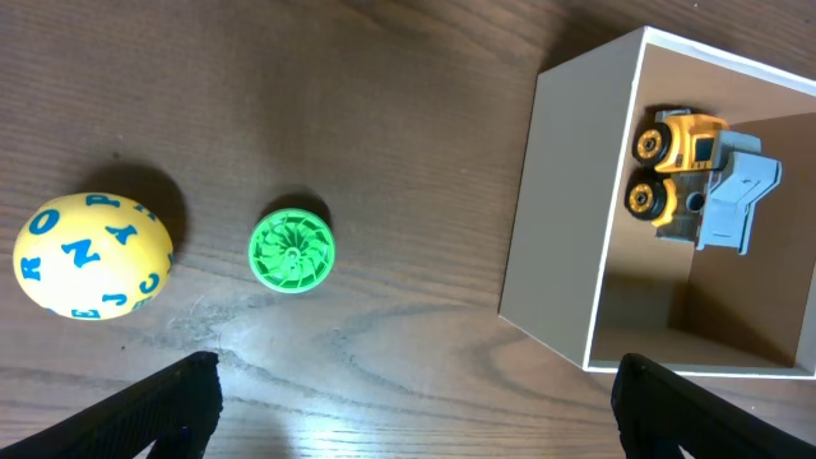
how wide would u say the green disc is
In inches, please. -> Approx. 2.0 inches
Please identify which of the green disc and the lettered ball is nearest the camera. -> The lettered ball
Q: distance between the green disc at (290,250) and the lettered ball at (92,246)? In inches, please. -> Approx. 3.8 inches
